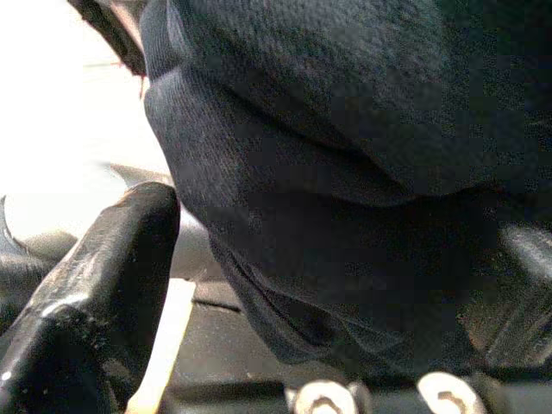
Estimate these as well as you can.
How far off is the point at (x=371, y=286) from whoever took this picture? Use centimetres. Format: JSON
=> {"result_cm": 9.3}
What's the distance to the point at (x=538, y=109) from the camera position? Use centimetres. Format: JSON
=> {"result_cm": 6.1}
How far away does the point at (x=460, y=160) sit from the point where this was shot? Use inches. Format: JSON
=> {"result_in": 2.6}
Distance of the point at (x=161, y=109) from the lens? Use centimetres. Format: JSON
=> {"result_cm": 7.4}
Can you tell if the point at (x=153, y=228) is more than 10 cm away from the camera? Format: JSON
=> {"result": false}
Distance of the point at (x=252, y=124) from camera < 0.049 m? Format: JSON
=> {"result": false}
